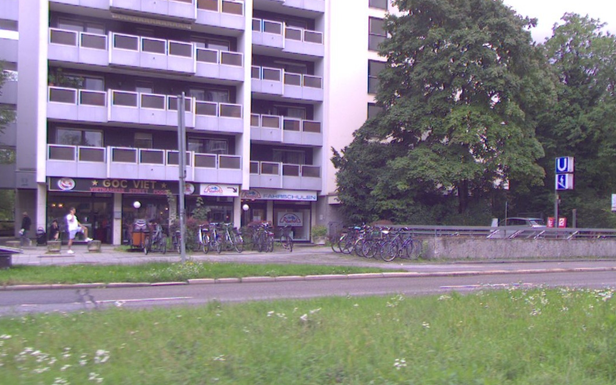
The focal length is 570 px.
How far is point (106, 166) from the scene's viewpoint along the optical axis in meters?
29.0

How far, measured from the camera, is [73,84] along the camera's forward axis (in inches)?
1190

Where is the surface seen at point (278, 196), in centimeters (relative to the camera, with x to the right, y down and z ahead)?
(-191, 23, 3647)

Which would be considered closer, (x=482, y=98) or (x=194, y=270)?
(x=194, y=270)

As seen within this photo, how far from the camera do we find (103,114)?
29.6 meters

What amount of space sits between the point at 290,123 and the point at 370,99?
237 inches

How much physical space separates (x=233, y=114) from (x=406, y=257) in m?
16.0

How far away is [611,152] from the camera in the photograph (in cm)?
4026

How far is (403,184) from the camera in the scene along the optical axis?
93.0 ft

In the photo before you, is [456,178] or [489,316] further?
[456,178]

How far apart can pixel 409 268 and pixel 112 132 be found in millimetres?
20205

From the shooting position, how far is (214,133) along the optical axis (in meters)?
33.5

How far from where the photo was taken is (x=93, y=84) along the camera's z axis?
31348 mm

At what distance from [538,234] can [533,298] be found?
1831 centimetres

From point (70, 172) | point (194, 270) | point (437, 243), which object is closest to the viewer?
point (194, 270)

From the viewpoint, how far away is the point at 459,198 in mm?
32280

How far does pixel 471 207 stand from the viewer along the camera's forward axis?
101 feet

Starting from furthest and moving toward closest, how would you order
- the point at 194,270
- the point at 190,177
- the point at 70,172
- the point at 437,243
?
1. the point at 190,177
2. the point at 70,172
3. the point at 437,243
4. the point at 194,270

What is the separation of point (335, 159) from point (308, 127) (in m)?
4.82

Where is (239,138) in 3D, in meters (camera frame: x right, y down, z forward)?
(-3.92, -2.94, 32.76)

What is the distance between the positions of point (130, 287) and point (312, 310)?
6151 millimetres

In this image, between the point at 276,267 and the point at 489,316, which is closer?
the point at 489,316

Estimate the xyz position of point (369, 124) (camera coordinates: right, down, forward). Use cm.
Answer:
(341, -361, 3215)
